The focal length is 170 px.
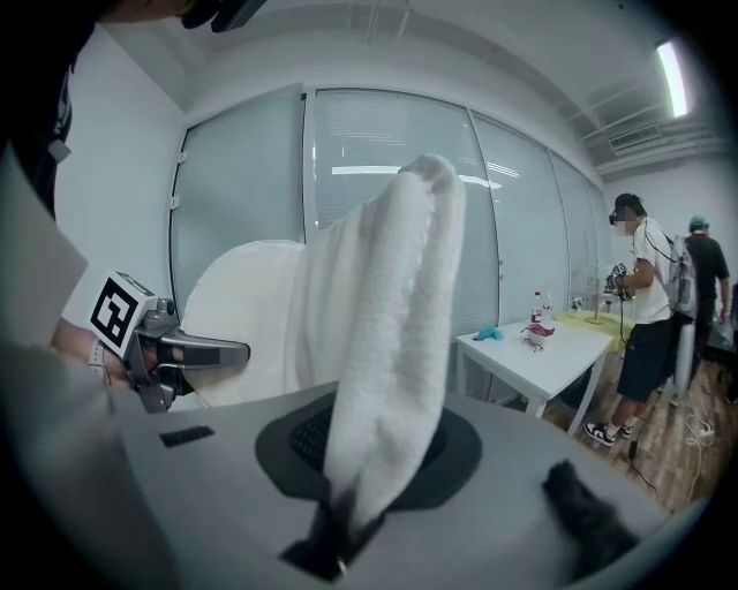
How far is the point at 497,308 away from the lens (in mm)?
1019

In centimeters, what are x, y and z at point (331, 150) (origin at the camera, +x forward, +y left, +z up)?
(79.2, 21.9, 80.3)

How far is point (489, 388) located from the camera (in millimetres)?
1115

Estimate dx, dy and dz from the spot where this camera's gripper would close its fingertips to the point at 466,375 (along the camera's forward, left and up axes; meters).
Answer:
(0.854, -0.608, -0.453)

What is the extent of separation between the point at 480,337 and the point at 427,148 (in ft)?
3.85

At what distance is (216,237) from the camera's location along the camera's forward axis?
71.3 cm

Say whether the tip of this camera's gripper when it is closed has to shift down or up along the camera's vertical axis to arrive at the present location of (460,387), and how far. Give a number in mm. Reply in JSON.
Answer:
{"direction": "down", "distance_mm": 540}

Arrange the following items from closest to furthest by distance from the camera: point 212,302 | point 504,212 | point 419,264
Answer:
point 419,264 < point 212,302 < point 504,212

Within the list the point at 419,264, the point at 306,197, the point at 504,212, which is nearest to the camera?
the point at 419,264

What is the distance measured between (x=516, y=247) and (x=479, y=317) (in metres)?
0.57

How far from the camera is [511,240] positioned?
976 mm

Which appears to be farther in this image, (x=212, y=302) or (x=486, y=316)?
(x=486, y=316)

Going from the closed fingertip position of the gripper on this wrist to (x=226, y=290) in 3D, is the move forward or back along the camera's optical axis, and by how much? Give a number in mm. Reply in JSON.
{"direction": "forward", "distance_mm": 52}

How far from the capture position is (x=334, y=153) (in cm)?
79.8

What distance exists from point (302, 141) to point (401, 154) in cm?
55.5

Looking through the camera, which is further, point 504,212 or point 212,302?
point 504,212

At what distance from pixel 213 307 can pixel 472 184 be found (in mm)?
1318

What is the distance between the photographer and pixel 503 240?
967 mm

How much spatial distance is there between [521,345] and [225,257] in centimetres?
114.7

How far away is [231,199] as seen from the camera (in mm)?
698

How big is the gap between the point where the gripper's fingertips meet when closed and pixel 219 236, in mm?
1052

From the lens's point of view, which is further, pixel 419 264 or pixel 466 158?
pixel 466 158

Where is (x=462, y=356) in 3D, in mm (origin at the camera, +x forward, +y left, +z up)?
(918, -537, -362)

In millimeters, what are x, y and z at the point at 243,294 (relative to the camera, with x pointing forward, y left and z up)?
(163, 137, 0)

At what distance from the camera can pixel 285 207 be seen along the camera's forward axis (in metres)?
0.74

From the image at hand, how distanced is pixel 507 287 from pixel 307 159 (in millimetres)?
1453

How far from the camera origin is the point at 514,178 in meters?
0.94
